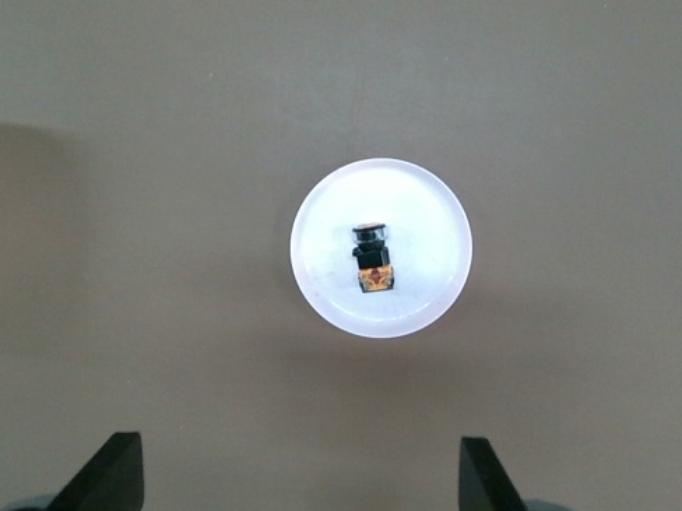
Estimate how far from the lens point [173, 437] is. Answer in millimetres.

Roughly 621 millimetres

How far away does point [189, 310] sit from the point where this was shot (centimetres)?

Roughly 59.9 centimetres

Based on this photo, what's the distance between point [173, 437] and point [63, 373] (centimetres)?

Roughly 14.7 centimetres

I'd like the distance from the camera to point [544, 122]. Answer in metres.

Roughly 0.545 metres

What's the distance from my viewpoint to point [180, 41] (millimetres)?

Roughly 559 millimetres

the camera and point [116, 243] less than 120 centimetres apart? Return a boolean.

True

